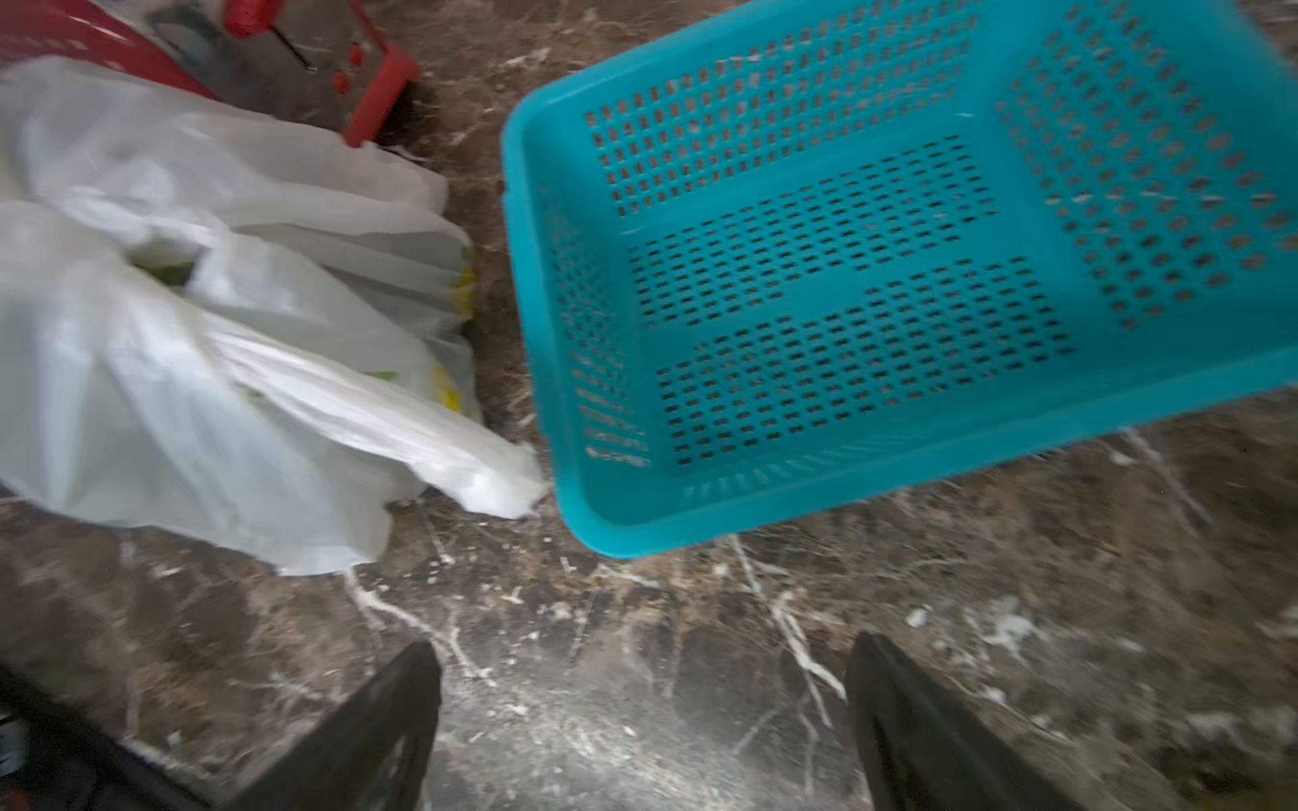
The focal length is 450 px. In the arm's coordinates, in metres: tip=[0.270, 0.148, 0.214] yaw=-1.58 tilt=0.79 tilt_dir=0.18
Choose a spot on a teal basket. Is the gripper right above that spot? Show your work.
Teal basket: pixel (877, 281)
Where the gripper would land: (710, 591)
Gap right in the image ≈ 0.122 m
Gap up in the image ≈ 0.189 m
Image right, in the arm's axes = (cos(yaw), sin(yaw)) = (cos(-1.58), sin(-1.58)) = (-0.009, -1.000)
Image up, in the arm's axes = (-sin(yaw), cos(yaw)) = (1.000, -0.009)
Move = gap right * image right + gap up * image up = 0.122 * (-0.009, -1.000) + 0.189 * (1.000, -0.009) = (0.188, -0.124) m
Target = tip + move = (0.270, 0.148) + (0.188, -0.124) = (0.458, 0.024) m
Distance to move = sqrt(0.188^2 + (-0.124)^2) = 0.225 m
Lined up (within 0.02 m)? 0.225 >= 0.02, so no
